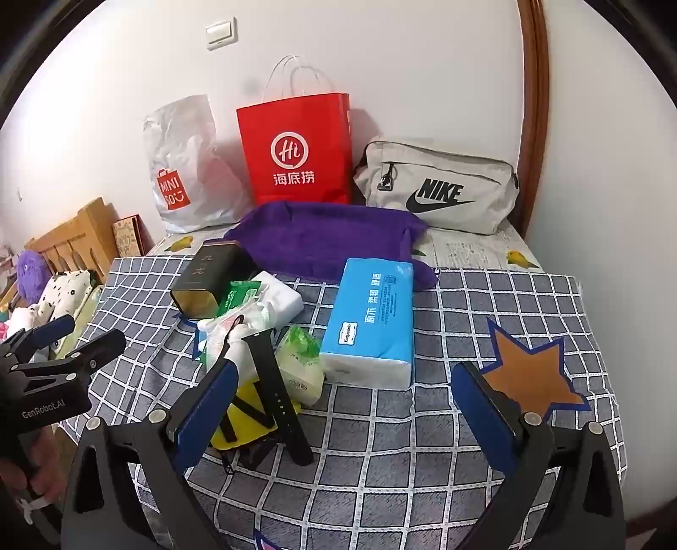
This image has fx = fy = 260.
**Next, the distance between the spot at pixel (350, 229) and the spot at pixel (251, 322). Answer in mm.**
About 312 mm.

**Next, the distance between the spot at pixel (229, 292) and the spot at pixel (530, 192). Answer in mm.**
About 767 mm.

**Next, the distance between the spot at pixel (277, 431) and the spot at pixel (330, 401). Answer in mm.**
About 63 mm.

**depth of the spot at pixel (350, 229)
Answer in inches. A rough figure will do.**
20 in.

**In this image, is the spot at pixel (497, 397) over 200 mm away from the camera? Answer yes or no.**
No.

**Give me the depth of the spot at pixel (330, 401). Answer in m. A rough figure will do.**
The depth is 0.25 m.

